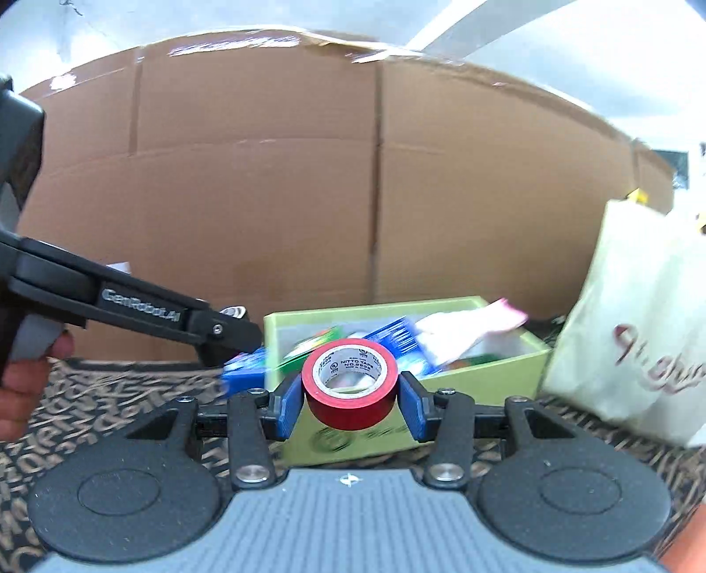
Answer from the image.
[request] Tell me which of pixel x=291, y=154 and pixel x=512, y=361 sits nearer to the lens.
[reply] pixel x=512, y=361
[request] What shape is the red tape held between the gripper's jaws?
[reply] A round ring with a hole in the middle
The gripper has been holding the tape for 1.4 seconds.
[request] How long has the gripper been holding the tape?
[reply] It has been holding the tape for 1.4 seconds.
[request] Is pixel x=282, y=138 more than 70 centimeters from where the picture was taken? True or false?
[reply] false
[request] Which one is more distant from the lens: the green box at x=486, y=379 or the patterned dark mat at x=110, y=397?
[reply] the patterned dark mat
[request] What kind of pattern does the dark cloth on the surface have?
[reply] Light-coloured lettering on a dark background
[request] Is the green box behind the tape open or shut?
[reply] The green box is open at the top, with items visible inside.
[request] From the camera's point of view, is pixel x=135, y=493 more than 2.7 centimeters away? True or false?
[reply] true
